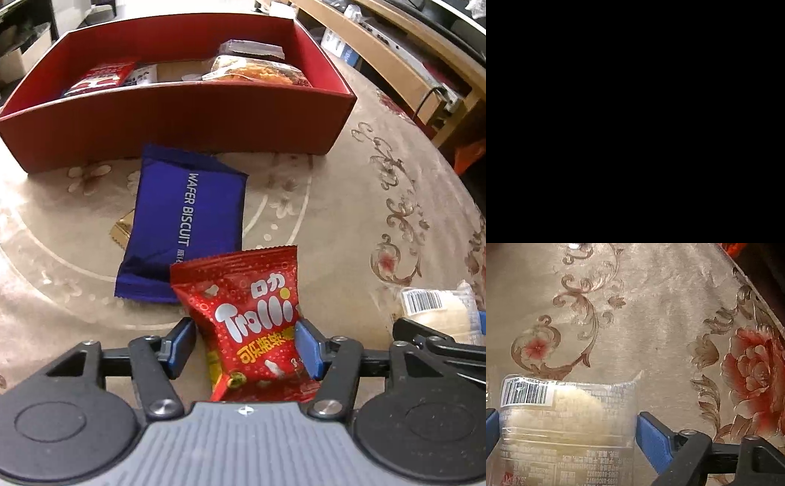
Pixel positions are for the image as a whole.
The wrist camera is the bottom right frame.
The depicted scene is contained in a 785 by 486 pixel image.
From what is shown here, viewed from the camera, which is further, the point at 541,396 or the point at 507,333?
the point at 507,333

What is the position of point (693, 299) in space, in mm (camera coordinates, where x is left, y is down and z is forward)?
(-45, -49, 221)

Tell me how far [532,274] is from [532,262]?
0.038 feet

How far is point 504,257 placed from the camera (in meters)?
0.20

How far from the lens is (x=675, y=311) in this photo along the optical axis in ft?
0.70

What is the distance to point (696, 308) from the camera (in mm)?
219

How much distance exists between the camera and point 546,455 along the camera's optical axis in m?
0.12

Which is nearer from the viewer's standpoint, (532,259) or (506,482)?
(506,482)

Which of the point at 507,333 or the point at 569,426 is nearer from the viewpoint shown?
the point at 569,426

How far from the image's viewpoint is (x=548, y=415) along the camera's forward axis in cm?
11.8

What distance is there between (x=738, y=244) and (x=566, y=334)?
27.0 cm

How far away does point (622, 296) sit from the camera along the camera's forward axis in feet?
0.68

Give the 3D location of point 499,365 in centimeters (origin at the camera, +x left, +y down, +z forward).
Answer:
(8.4, 0.1, 17.0)

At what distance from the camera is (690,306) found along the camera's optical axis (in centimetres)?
21.8

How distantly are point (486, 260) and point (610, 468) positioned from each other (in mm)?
177

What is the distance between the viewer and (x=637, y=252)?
22.6 cm

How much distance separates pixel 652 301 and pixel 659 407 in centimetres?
7.7
